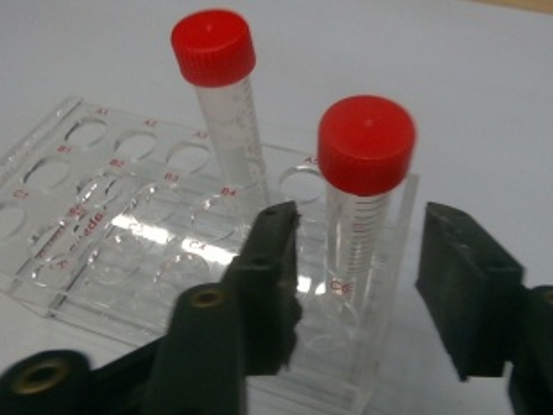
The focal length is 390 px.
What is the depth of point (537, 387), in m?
0.062
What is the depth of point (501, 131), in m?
0.260
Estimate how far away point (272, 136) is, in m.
0.258
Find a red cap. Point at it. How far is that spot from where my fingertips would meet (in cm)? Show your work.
Where the fingertips would meet: at (352, 236), depth ≈ 11.2 cm
Red cap: at (212, 45), depth ≈ 9.6 cm
Forward = object depth − fingertip depth = 9.6 − 11.2 = -1.6 cm
Right of the fingertips ≈ -3.6 cm
Down from the fingertips ≈ -4.8 cm
Total distance = √(forward² + right² + down²) = √((-1.6)² + (-3.6)² + (-4.8)²) = 6.2 cm
